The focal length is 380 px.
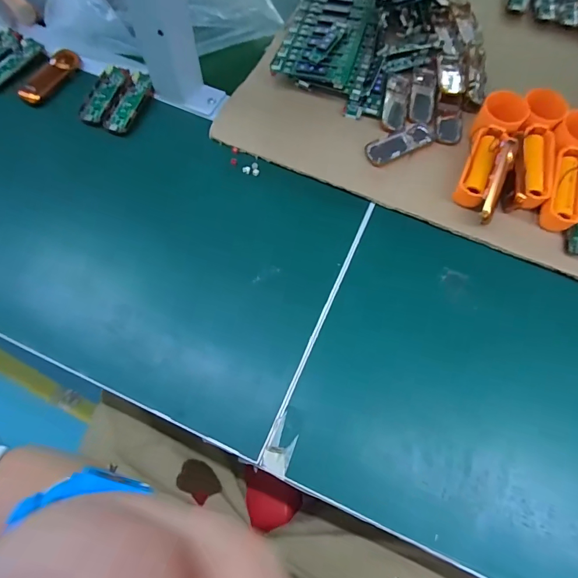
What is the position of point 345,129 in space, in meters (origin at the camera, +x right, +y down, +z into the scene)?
(0.062, -0.175, 0.424)

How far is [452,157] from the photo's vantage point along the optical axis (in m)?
0.415

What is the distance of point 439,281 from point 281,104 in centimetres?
26.3

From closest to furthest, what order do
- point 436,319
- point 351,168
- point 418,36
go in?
point 436,319 < point 351,168 < point 418,36

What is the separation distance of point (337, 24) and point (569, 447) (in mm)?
489

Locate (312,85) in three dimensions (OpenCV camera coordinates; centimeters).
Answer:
(2.7, -23.4, 44.3)

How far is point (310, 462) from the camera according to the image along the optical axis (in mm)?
309

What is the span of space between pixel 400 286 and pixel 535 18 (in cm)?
43.8

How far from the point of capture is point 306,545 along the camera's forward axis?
415 mm

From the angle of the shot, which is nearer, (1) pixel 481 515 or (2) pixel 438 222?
(1) pixel 481 515

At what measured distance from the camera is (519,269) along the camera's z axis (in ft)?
1.222

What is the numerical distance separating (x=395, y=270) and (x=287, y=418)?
0.571ft

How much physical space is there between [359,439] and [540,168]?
0.321 m

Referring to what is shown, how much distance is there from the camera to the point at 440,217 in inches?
15.44

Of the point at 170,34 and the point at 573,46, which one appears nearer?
the point at 170,34

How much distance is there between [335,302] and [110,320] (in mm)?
203

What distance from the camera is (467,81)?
43.5 centimetres

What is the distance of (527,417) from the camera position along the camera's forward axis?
0.330 metres

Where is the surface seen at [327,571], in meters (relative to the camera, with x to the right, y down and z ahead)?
(0.039, 0.290, 0.395)

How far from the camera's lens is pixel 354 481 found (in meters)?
0.309

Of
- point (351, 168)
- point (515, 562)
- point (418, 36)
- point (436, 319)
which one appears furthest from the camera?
point (418, 36)

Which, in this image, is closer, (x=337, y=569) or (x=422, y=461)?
(x=422, y=461)

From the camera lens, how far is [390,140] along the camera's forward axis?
417mm
